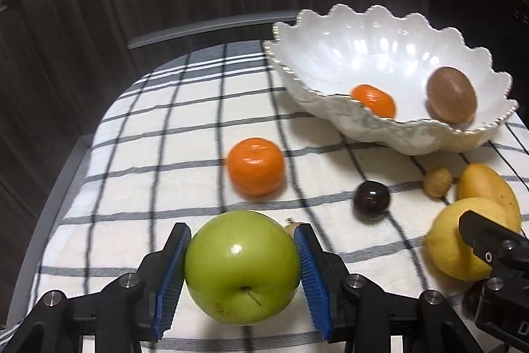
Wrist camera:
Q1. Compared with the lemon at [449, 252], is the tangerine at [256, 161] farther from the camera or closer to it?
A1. Farther

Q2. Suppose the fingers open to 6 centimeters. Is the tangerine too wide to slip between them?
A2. Nope

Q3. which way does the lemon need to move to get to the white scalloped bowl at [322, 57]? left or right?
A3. Left

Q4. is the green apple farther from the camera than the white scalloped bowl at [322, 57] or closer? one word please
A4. Closer

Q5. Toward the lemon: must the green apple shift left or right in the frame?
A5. Right

